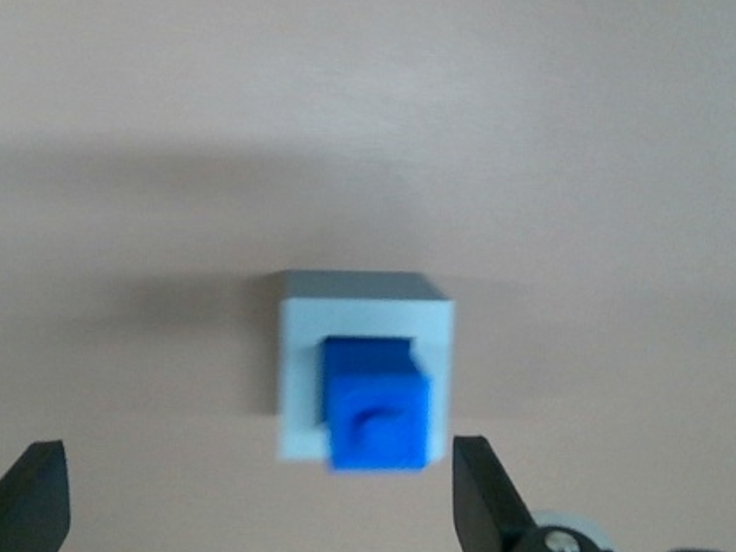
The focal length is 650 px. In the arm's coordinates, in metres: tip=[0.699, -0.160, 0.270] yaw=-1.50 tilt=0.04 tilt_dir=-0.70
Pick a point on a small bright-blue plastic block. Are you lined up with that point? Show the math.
Small bright-blue plastic block: at (376, 393)
Where the gripper would land: (282, 250)
Error right in the picture ≈ 0.044 m
Error up in the picture ≈ -0.045 m
Picture right, in the arm's axes = (cos(yaw), sin(yaw)) = (cos(-1.50), sin(-1.50)) = (0.071, -0.997)
Picture up, in the arm's axes = (-sin(yaw), cos(yaw)) = (0.997, 0.071)
Move = error right × picture right + error up × picture up = 0.044 × (0.071, -0.997) + (-0.045) × (0.997, 0.071) = (-0.042, -0.047) m
Goal = tip + move = (0.699, -0.160) + (-0.042, -0.047) = (0.657, -0.207) m
Length of the move = √((-0.042)² + (-0.047)²) = 0.063 m
Lined up (within 0.02 m)? 0.063 ≥ 0.02, so no
